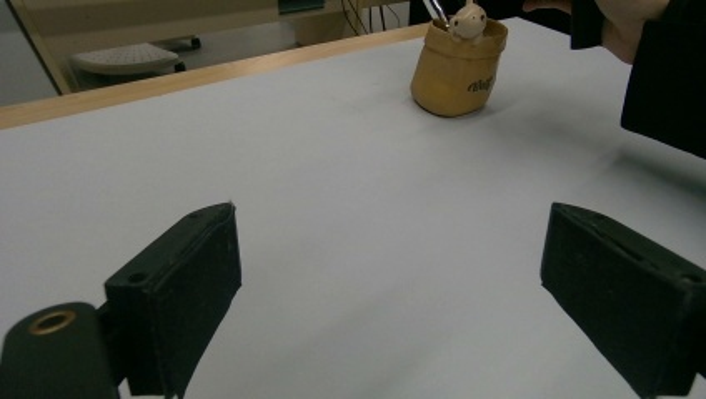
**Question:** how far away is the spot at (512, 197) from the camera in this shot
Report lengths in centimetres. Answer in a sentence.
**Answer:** The range from the camera to the spot at (512, 197) is 28.3 cm.

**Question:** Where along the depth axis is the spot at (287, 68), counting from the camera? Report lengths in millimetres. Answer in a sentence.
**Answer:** In this image, the depth of the spot at (287, 68) is roughly 439 mm.

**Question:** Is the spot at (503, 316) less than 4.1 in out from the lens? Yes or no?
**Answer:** no

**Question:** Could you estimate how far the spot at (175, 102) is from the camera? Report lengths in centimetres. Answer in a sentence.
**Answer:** The camera is separated from the spot at (175, 102) by 36.7 cm.

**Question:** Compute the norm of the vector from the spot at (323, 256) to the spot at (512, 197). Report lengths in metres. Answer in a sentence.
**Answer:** Measured point to point, the spot at (323, 256) and the spot at (512, 197) are 0.157 m apart.

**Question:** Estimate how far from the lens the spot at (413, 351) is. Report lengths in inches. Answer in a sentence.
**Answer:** The z-distance from the camera to the spot at (413, 351) is 7.4 in.

